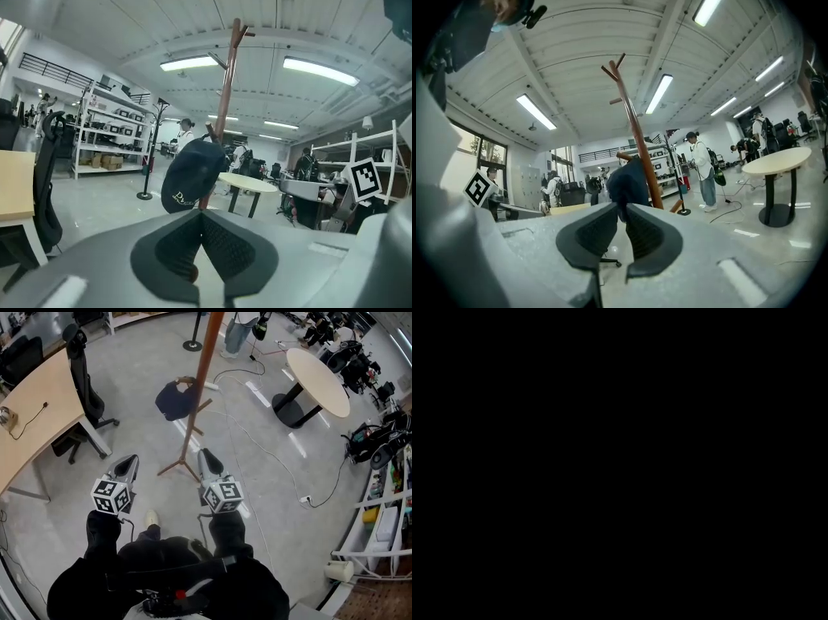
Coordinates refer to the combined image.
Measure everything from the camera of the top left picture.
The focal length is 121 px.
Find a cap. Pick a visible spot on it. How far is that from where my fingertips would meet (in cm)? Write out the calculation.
Where the fingertips would meet: at (209, 205), depth ≈ 11.0 cm
Cap: at (189, 177), depth ≈ 28.7 cm
Forward = object depth − fingertip depth = 28.7 − 11.0 = 17.7 cm
Right of the fingertips ≈ -3.8 cm
Down from the fingertips ≈ 1.4 cm
Distance = √(forward² + right² + down²) = √(17.7² + (-3.8)² + 1.4²) = 18.2 cm
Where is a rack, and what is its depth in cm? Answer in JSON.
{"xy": [226, 83], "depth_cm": 39.3}
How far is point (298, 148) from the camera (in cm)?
513.6
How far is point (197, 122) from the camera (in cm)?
594.5
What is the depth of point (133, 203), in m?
1.732
